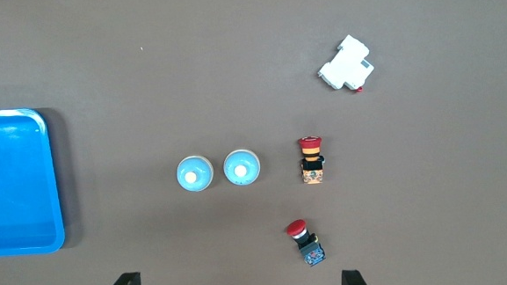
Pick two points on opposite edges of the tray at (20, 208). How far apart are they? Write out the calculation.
Physical span: about 26.4 cm
Opposite edges: (22, 109), (22, 254)
Span in pixels = 254 - 109 = 145 px
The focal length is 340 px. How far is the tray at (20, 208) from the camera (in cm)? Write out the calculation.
Distance from the camera = focal length * physical span / span in pixels = 340 * 26.4 / 145 = 61.9 cm
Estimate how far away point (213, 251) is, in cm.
63.4
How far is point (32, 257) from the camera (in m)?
0.65
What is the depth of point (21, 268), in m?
0.66
